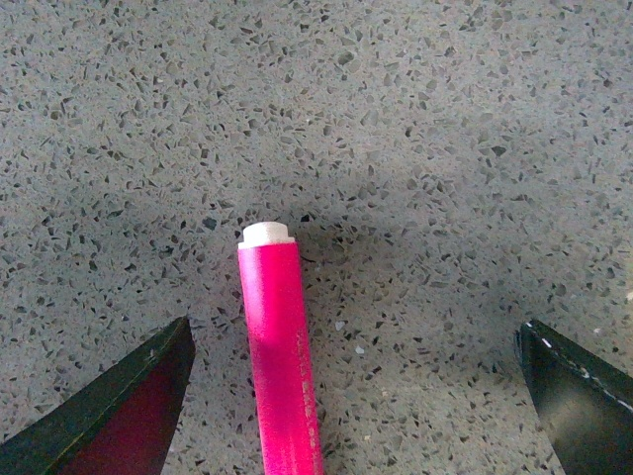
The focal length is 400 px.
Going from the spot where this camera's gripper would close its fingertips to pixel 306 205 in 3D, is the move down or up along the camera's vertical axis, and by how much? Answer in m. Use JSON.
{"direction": "up", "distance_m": 0.033}

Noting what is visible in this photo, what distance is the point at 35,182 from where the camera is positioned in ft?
0.37

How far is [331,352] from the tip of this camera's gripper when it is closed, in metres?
0.01

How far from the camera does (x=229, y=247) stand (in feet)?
0.36

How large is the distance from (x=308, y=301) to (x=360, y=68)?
0.07 m

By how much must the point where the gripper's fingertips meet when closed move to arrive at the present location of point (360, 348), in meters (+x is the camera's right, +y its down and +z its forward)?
(0.004, 0.007, 0.010)

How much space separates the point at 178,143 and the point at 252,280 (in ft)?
0.15

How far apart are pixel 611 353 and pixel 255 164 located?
0.374ft

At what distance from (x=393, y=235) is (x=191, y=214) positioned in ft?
0.19

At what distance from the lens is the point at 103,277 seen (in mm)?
110

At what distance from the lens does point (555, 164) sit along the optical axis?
0.372 feet

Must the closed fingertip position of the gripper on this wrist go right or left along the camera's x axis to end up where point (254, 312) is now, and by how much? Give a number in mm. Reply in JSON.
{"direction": "left", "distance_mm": 23}

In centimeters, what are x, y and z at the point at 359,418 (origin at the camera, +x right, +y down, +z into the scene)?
(1.2, 4.9, 10.9)

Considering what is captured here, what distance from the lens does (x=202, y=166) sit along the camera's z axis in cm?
11.2

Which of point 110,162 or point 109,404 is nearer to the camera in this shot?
point 109,404

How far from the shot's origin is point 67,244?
0.364ft

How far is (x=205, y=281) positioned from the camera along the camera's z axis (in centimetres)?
11.1

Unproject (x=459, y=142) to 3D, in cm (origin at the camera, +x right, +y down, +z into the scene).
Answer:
(4.1, -2.9, 11.4)

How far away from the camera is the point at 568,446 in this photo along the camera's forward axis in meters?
0.08

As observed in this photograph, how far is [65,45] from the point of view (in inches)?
4.52

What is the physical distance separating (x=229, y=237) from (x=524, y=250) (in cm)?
8.4

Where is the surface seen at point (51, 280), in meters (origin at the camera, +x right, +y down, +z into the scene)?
(-0.075, 0.011, 0.110)

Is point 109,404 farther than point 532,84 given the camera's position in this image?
No

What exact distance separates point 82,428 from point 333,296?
0.07 metres
